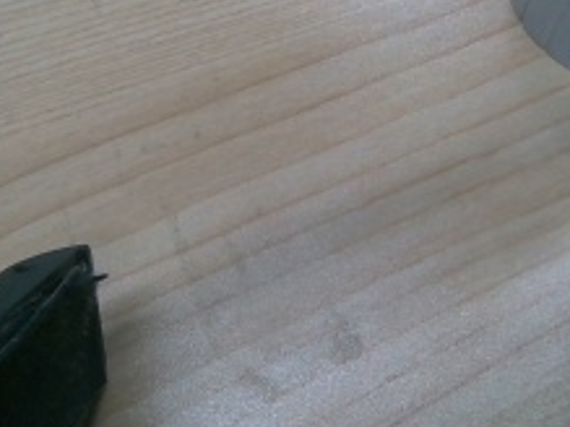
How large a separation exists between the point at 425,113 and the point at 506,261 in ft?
0.12

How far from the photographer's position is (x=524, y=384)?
3.55 inches

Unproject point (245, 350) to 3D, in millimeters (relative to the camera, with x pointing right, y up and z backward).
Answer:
(-7, -23, -95)

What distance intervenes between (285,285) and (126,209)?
34 mm

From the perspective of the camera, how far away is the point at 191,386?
92 millimetres

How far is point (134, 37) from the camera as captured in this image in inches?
5.18

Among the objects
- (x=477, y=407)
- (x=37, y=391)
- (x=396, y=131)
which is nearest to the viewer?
(x=37, y=391)

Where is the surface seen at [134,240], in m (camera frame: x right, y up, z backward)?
(-0.028, -0.005, -0.106)

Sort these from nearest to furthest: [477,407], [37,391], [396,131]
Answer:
[37,391], [477,407], [396,131]

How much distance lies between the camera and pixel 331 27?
0.13 metres

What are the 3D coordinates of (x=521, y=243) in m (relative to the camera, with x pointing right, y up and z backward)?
(0.044, -0.006, -0.103)

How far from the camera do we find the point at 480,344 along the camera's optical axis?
94 millimetres

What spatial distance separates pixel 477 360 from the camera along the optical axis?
0.303ft

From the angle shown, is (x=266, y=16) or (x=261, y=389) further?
(x=266, y=16)

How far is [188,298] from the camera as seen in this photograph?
0.328ft

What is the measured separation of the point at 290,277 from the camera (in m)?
0.10

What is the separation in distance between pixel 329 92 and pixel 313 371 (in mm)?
60

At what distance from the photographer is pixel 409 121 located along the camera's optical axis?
0.385 ft

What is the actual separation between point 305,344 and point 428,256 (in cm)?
2.8

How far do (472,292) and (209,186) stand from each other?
0.05 m

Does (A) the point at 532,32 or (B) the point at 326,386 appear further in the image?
(A) the point at 532,32

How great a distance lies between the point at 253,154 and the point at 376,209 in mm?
27
